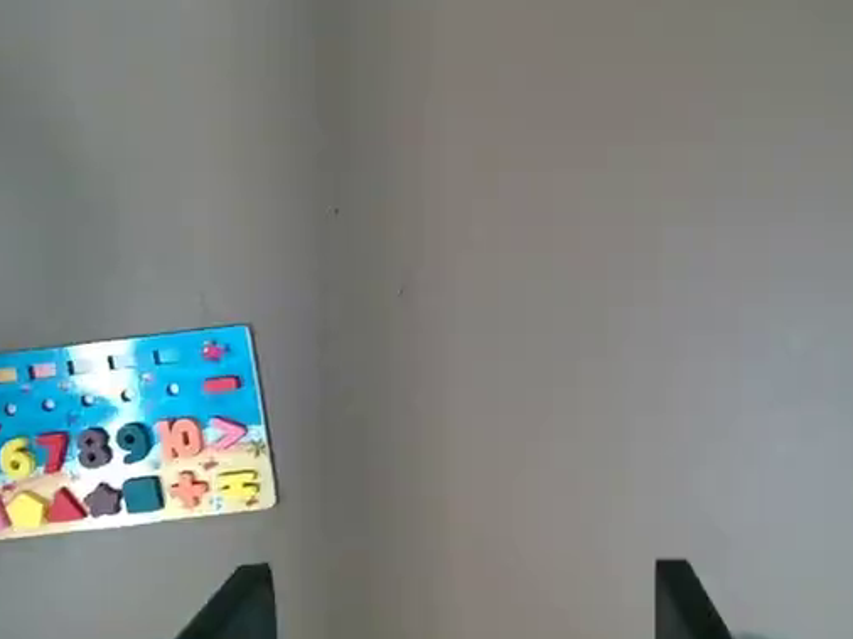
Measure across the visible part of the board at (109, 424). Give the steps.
Actual span ≈ 17.7 cm
Edge pixels: (100, 342), (121, 525)
Apparent span = √((121 − 100)² + (525 − 342)²) = 184 px
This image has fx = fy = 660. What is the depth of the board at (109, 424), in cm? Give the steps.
Depth = focal length × actual span ÷ apparent span = 660 × 17.7 ÷ 184 = 63.5 cm
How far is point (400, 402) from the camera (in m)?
0.622
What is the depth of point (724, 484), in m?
0.633
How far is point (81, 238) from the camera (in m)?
0.604
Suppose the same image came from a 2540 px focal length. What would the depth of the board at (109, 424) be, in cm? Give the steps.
Depth = focal length × actual span ÷ apparent span = 2540 × 17.7 ÷ 184 = 244.3 cm
